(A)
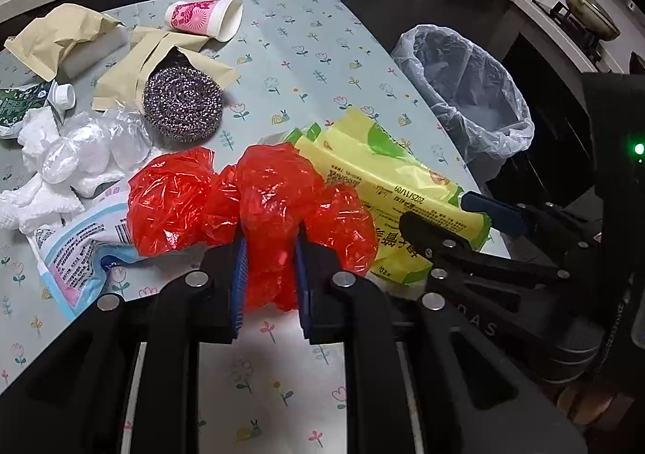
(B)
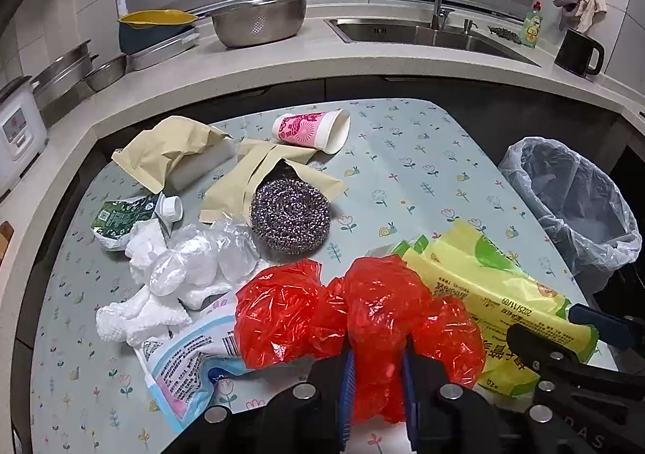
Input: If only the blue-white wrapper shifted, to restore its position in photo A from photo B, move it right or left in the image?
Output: Left.
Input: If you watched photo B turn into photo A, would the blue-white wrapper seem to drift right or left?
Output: Left.
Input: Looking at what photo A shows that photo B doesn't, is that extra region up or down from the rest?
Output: Down.
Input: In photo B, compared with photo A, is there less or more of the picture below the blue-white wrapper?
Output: Less.
